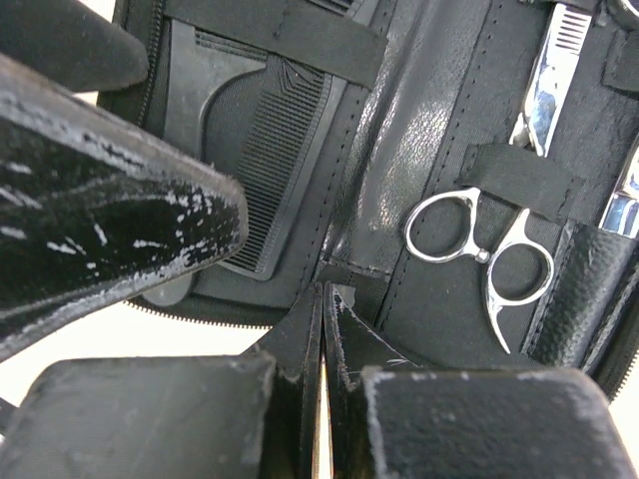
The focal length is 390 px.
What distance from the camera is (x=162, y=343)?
7.27 inches

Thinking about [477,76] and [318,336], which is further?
[477,76]

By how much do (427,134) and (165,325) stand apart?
0.467 feet

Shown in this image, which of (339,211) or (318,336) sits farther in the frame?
(339,211)

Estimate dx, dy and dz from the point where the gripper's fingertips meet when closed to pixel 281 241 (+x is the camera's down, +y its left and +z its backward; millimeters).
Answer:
(-19, 16, -2)

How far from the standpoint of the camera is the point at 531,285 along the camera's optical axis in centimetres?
14.5

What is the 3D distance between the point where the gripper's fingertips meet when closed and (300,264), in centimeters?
1.6

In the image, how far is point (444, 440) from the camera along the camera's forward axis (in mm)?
30

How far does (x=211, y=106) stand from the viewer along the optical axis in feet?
0.46

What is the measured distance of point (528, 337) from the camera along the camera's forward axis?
0.484ft

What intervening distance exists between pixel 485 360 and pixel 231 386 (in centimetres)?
14.2

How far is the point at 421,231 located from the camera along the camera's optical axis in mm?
150

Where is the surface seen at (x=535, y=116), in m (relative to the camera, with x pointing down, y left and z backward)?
(-0.045, -0.072, -0.135)

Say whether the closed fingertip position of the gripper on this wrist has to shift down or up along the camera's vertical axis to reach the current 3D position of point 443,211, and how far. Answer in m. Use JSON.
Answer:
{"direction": "up", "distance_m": 0.031}

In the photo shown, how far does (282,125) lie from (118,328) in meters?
0.13

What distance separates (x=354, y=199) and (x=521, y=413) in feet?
0.41

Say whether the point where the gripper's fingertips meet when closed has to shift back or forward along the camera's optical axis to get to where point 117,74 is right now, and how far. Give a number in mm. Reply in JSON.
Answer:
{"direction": "back", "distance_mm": 26}

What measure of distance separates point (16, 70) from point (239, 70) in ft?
0.35

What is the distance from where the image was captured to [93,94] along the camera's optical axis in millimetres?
136

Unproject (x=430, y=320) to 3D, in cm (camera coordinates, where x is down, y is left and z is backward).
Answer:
(3.0, -4.1, -15.4)

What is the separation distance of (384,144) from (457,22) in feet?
0.16

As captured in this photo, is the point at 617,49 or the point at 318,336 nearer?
the point at 318,336

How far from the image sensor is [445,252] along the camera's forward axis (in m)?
0.15

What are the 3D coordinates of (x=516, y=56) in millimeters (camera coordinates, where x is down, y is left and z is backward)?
(-67, -66, -137)

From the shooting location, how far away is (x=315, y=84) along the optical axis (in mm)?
141
